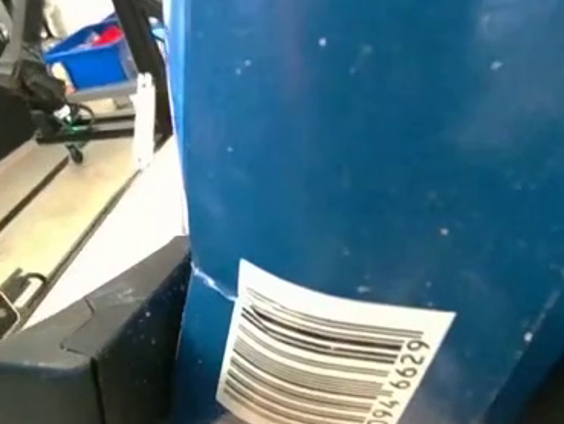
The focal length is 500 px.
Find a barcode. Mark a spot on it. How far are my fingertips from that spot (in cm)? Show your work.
Where the fingertips would meet: at (333, 260), depth ≈ 10.9 cm
Barcode: at (327, 355), depth ≈ 6.5 cm
Ahead = object depth - fingertip depth = 6.5 - 10.9 = -4.4 cm
Right of the fingertips ≈ -0.5 cm
Down from the fingertips ≈ 0.5 cm
Straight-line distance = sqrt(ahead^2 + right^2 + down^2) = sqrt((-4.4)^2 + (-0.5)^2 + 0.5^2) = 4.5 cm
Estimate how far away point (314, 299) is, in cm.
6.2
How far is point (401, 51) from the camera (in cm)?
4.9
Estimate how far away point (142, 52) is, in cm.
77.5
